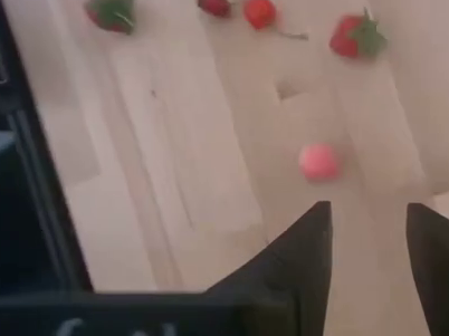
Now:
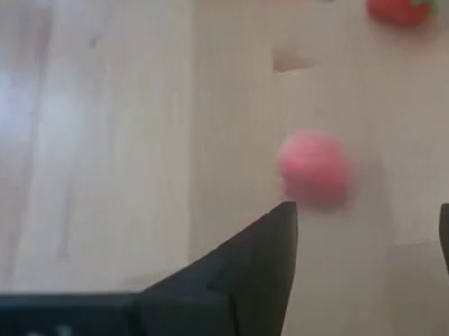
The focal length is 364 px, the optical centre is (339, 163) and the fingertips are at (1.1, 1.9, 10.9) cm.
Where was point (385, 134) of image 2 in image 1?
[357, 133]
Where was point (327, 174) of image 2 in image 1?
[330, 173]
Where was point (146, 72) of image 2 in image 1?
[197, 108]
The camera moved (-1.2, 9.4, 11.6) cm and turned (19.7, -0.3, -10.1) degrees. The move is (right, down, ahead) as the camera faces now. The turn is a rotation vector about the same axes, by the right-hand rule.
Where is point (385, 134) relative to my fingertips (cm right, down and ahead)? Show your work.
In image 1: (357, 133)
Lens distortion: small
Without the rotation = (357, 133) rotated by (-19.7, 0.3, 10.1) degrees = (353, 264)
Disparity in y = 264 − 134 = 130 px
Pixels from centre = 264 − 163 = 101 px
Depth = (focal length × move down − pixels from centre × move ahead) ÷ disparity = (364 × 9.4 − 101 × 11.6) ÷ 130 = (3421.6 − 1171.6) ÷ 130 = 2250 ÷ 130 = 17.3 cm
Right of the camera = (x − centre x) × depth ÷ focal length = (385 − 339) × 17.3 ÷ 364 = 2.2 cm
Down from the camera = (y − centre y) × depth ÷ focal length = (134 − 163) × 17.3 ÷ 364 = -1.4 cm
From the fingertips = (right, down, depth) − fingertips = (2.2, -1.4, 17.3) − (1.1, 1.9, 10.9) = (1.1, -3.3, 6.4) cm
Would the fingertips close on that exact spot? no
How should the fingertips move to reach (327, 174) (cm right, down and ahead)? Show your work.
In image 1: (330, 173)
Lens distortion: small
Without the rotation = (330, 173) rotated by (-19.7, 0.3, 10.1) degrees = (318, 302)
Disparity in y = 302 − 174 = 128 px
Pixels from centre = 302 − 163 = 139 px
Depth = (focal length × move down − pixels from centre × move ahead) ÷ disparity = (364 × 9.4 − 139 × 11.6) ÷ 128 = (3421.6 − 1612.4) ÷ 128 = 1809.2 ÷ 128 = 14.1 cm
Right of the camera = (x − centre x) × depth ÷ focal length = (327 − 339) × 14.1 ÷ 364 = -0.5 cm
Down from the camera = (y − centre y) × depth ÷ focal length = (174 − 163) × 14.1 ÷ 364 = 0.4 cm
From the fingertips = (right, down, depth) − fingertips = (-0.5, 0.4, 14.1) − (1.1, 1.9, 10.9) = (-1.6, -1.5, 3.2) cm
Would the fingertips close on that exact spot? no
